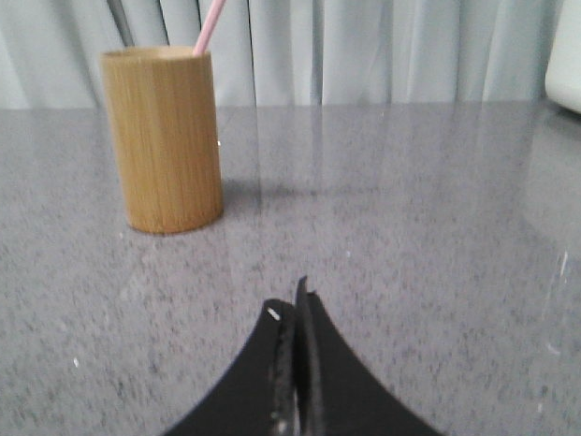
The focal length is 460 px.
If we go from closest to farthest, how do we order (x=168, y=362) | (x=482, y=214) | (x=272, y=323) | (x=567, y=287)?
(x=272, y=323) < (x=168, y=362) < (x=567, y=287) < (x=482, y=214)

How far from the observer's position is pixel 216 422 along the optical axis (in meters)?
0.066

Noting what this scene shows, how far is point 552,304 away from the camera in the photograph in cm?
27.4

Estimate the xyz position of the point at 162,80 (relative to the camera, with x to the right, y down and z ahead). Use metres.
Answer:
(-0.088, -0.094, 0.314)

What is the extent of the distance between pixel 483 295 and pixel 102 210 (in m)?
0.313

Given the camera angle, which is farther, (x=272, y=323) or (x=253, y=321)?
(x=253, y=321)

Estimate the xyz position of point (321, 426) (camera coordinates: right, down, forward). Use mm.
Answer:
(4, 29, 65)

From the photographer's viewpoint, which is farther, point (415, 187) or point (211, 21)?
point (415, 187)

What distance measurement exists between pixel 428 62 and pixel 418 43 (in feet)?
0.119

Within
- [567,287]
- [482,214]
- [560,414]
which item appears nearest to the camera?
[560,414]

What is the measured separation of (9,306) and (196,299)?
4.50 inches

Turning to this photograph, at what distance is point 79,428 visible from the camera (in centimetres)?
20.5

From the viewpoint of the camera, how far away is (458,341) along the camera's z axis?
0.248m

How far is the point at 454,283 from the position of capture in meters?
0.294

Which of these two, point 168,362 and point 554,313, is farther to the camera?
point 554,313

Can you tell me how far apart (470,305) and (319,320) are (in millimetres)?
204

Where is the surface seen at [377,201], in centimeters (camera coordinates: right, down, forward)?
(7.7, -1.5, 41.1)

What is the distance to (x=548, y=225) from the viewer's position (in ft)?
1.189

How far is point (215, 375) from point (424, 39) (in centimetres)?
61.4

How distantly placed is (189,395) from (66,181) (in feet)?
1.107

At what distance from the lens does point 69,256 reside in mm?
336

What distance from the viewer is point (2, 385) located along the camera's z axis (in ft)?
0.747

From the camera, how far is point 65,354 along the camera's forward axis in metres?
0.246
